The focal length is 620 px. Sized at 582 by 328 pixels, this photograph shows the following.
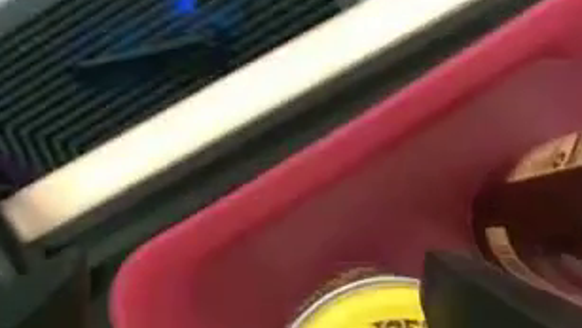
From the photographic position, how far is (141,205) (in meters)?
0.225

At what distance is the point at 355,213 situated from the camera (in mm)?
234

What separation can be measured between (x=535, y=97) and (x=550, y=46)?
19 mm

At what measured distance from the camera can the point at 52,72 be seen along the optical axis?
56.7 cm

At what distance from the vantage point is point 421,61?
0.229m

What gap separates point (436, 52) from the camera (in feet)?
0.752

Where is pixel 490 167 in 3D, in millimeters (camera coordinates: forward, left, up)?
(234, -71, -1)

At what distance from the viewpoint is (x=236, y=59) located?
1.848 ft

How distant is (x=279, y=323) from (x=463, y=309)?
5.64 inches

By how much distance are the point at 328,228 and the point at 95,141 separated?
0.384m

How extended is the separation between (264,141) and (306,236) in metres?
0.039

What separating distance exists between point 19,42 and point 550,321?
1.935ft

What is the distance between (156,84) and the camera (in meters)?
0.563

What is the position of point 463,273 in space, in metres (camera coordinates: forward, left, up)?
(0.097, -0.026, -0.017)

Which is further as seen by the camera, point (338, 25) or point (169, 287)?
point (338, 25)

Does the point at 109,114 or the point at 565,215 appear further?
the point at 109,114

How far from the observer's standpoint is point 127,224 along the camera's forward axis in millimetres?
223

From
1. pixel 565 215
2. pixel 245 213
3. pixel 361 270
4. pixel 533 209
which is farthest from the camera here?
pixel 361 270

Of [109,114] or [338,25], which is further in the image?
[109,114]

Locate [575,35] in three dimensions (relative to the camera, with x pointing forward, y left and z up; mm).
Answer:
(217, -93, 42)

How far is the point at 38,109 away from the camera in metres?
0.564

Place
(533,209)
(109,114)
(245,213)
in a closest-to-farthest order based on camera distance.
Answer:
(533,209)
(245,213)
(109,114)

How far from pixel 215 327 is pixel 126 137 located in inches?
3.23
